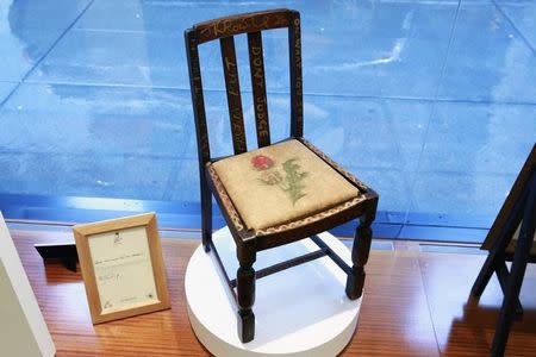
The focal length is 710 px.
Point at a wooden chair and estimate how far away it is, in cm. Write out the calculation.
Location: (270, 169)
Edges: (228, 17), (349, 298)
Span in pixels = √((349 − 228)² + (298 − 17)²) = 306 px
Physical span ≈ 94.4 cm
Depth = focal length × physical span ÷ span in pixels = 710 × 94.4 ÷ 306 = 219.0 cm
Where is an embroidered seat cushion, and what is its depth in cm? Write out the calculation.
Location: (281, 185)
Edges: (222, 182), (356, 188)
Span in pixels = √((356 − 222)² + (188 − 182)²) = 134 px
Physical span ≈ 41.6 cm
Depth = focal length × physical span ÷ span in pixels = 710 × 41.6 ÷ 134 = 220.4 cm
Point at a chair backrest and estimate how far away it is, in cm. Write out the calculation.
Location: (256, 71)
Edges: (235, 152), (256, 12)
Span in pixels = √((256 − 235)² + (152 − 12)²) = 142 px
Physical span ≈ 45.2 cm
Depth = focal length × physical span ÷ span in pixels = 710 × 45.2 ÷ 142 = 226.0 cm
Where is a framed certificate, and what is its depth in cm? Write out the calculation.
Location: (122, 267)
Edges: (113, 219), (130, 315)
Span in pixels = √((130 − 113)² + (315 − 219)²) = 97 px
Physical span ≈ 33.4 cm
Depth = focal length × physical span ÷ span in pixels = 710 × 33.4 ÷ 97 = 244.5 cm
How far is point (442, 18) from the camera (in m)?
2.921
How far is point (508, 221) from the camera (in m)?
2.409
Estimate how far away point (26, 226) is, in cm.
296.6
